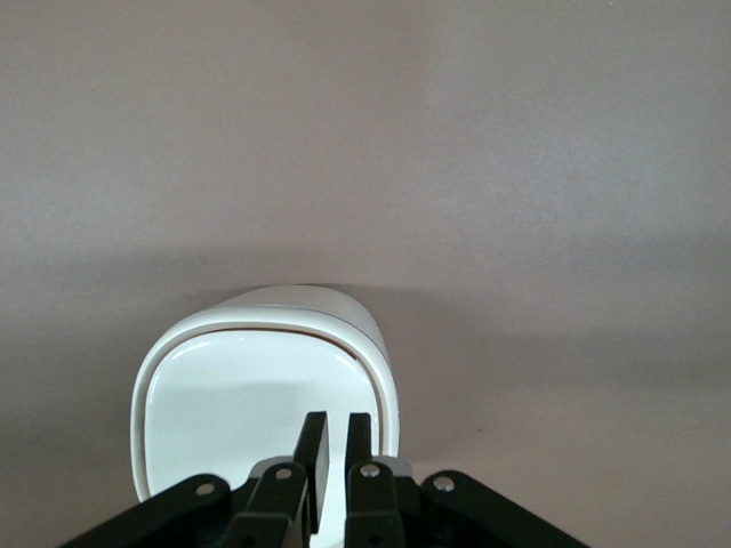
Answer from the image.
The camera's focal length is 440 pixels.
> What's the camera depth reading for pixel (174, 470)? Roughly is fine.
209 mm
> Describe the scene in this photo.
A white object with rounded corners and a raised rim sits on a plain greyish-beige surface. Black gripper fingers with metal screws reach in from the bottom edge, in front of the object. The rest of the surface is mostly bare, with soft shadows across it.
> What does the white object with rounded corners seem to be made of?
Smooth, glossy plastic
> Could you estimate how far pixel (503, 275) is from the camera? Roughly is fine.
335 mm
> Pixel (244, 218) or the spot seen at (257, 383): which one is nearer the camera?
the spot seen at (257, 383)
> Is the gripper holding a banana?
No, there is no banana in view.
